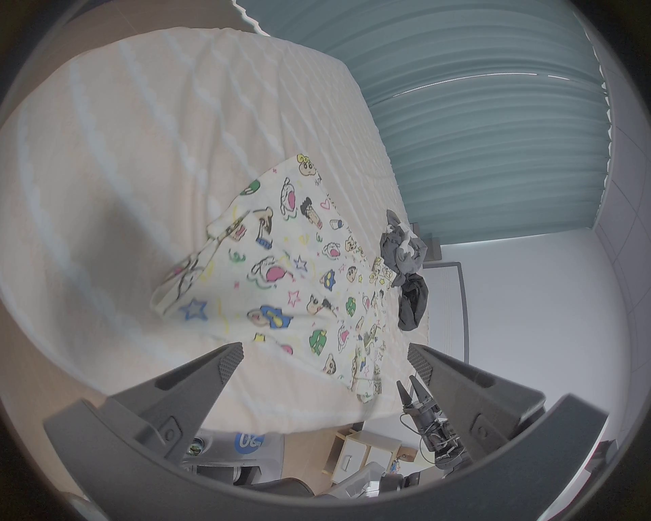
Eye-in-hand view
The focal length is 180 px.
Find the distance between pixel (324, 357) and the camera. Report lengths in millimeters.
281 millimeters
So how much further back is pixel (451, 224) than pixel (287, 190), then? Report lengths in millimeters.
1362 millimeters
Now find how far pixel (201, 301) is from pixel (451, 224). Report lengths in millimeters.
2121 millimeters
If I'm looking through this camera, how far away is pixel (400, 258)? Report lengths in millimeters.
622 millimeters
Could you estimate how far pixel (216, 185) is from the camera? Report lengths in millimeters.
169 millimeters
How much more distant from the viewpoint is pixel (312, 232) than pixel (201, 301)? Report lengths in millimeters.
162 millimeters
